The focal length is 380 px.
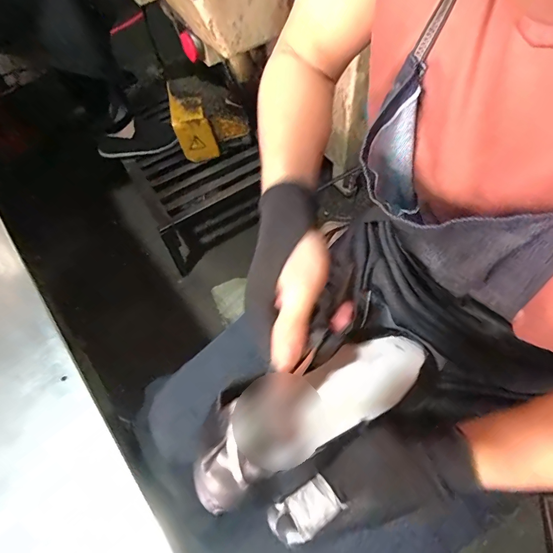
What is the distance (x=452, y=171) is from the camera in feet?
0.897

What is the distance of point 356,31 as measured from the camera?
345mm

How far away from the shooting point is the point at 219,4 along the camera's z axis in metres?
0.701

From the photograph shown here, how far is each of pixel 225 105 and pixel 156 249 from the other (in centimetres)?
50.5

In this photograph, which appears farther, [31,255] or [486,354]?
[31,255]

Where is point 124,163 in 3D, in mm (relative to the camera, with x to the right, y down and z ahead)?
(-489, -361, 1206)

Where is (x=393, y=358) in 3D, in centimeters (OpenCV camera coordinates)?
(11.1, 7.8, 35.7)

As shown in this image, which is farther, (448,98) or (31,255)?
(31,255)

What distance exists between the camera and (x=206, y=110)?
3.672 ft

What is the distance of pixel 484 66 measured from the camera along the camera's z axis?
0.733 feet

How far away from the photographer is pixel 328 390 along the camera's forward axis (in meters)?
0.307

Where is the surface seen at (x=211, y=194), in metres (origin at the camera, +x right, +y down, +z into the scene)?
(-0.197, -0.249, 1.142)

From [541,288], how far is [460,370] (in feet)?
0.547

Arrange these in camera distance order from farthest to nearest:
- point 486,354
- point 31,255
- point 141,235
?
1. point 141,235
2. point 31,255
3. point 486,354

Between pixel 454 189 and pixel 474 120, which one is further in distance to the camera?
pixel 454 189

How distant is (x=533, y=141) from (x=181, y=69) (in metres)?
1.487

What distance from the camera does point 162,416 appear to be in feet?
1.246

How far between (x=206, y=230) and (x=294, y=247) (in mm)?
1115

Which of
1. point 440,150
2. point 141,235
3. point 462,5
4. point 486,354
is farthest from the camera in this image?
point 141,235

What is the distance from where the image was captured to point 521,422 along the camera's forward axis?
27.2 centimetres

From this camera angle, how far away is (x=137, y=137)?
3.958ft

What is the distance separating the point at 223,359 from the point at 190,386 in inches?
1.71

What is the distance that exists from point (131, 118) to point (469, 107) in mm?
1159
